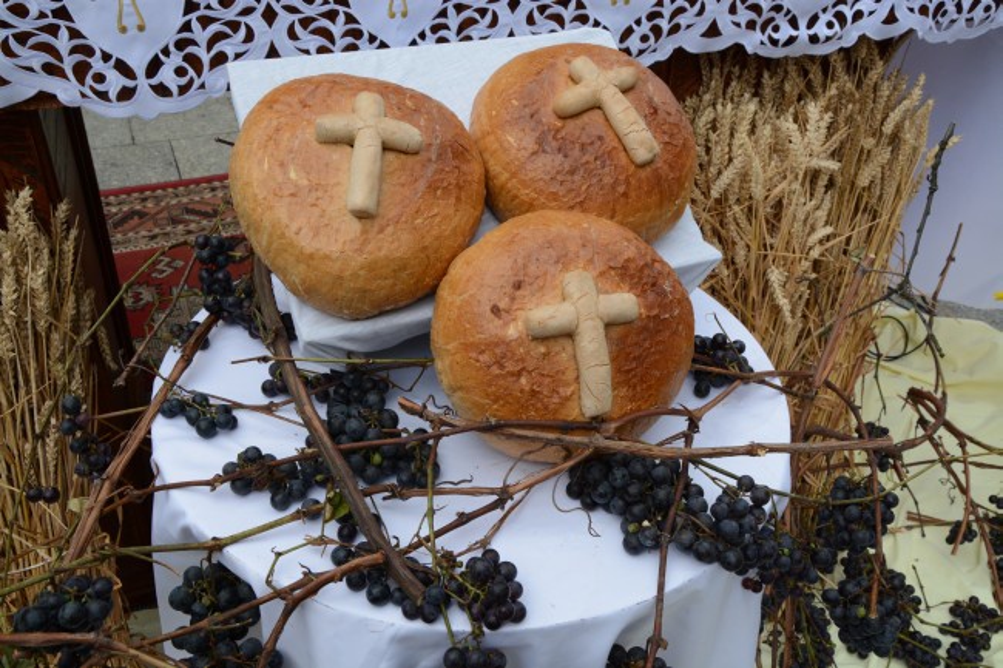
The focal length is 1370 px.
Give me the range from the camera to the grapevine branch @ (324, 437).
Around 135 centimeters
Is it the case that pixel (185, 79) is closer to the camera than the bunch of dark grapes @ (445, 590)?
No
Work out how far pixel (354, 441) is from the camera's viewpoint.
Around 138 centimeters
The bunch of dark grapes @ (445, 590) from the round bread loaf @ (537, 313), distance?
Around 28 centimeters
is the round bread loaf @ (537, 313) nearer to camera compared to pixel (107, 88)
Yes
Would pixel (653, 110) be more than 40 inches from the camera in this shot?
Yes
